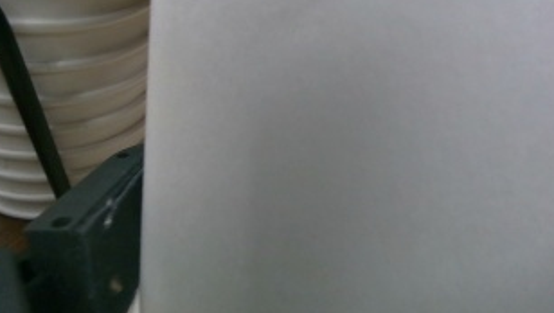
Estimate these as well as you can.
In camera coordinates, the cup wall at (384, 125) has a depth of 0.051 meters.
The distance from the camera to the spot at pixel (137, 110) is 0.161 meters.
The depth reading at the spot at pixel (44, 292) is 0.064 meters.
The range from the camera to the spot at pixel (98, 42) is 0.124 meters.
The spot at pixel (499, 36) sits 0.047 meters from the camera.
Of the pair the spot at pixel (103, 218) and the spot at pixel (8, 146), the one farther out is the spot at pixel (8, 146).
